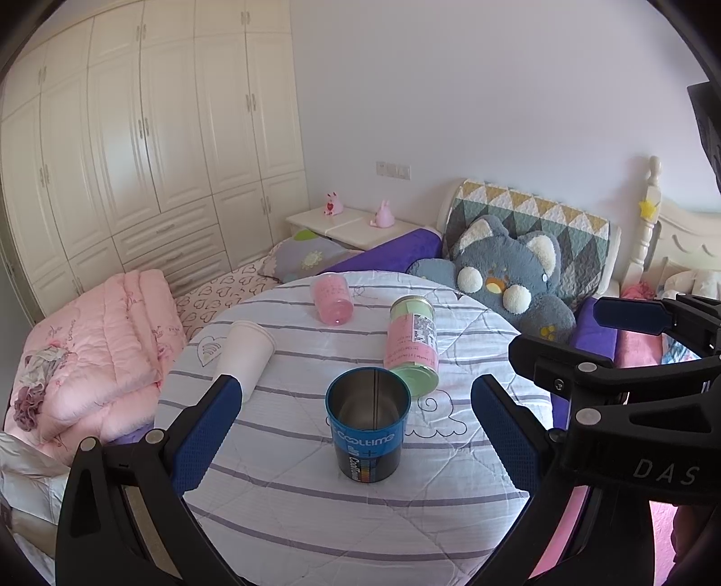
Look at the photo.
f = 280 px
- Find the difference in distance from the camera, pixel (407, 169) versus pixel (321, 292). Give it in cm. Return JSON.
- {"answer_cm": 92.5}
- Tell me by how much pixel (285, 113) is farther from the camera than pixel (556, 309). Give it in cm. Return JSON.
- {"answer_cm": 108.8}
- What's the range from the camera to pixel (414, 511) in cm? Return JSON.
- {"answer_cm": 19.7}
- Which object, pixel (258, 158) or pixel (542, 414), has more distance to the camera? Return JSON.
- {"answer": "pixel (258, 158)"}
